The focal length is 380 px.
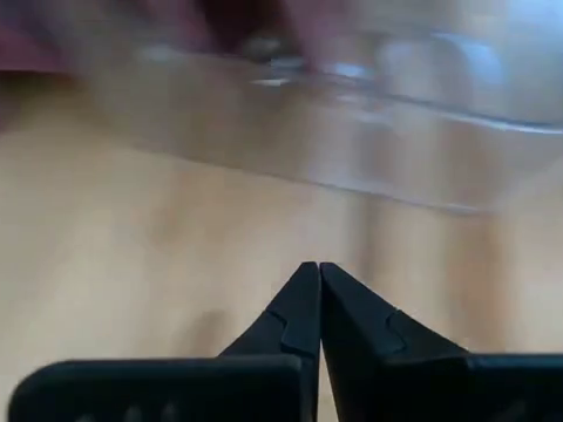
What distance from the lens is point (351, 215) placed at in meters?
0.204

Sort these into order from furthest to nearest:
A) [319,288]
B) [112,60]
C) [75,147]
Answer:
[112,60], [75,147], [319,288]

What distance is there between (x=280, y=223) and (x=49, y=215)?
0.370 ft

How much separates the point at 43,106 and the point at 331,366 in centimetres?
20.8

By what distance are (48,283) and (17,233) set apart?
0.030 meters

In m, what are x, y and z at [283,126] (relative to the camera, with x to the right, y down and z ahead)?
(0.001, -0.050, 0.223)

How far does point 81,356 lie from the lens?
16.0cm

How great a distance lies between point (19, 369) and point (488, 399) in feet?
0.595

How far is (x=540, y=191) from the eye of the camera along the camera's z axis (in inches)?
8.95

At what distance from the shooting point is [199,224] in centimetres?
19.1

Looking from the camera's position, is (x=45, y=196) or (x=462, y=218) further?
(x=462, y=218)

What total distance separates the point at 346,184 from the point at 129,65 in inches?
5.80

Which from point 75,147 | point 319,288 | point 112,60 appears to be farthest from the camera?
point 112,60

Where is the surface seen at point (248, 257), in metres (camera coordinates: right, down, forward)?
(-0.016, 0.023, 0.187)

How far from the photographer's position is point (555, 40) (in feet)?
0.956

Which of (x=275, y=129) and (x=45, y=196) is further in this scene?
(x=275, y=129)

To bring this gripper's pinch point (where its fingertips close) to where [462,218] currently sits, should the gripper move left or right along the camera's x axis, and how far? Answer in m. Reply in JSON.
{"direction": "right", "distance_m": 0.091}

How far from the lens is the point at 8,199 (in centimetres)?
18.4

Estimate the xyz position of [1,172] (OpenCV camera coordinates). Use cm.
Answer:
(-13.9, -1.9, 18.9)

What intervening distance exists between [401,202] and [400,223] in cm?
1.3

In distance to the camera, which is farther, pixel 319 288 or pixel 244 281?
pixel 244 281

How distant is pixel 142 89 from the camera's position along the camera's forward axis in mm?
220

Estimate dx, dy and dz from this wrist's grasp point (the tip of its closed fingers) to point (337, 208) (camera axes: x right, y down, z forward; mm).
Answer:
(18, -20, 96)

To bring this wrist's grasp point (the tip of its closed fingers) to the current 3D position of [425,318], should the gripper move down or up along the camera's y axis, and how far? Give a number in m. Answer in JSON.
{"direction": "down", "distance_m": 0.034}

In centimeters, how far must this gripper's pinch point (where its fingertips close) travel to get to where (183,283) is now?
9.1

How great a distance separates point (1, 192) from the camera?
0.184 m

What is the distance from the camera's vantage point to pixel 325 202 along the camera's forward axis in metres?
0.205
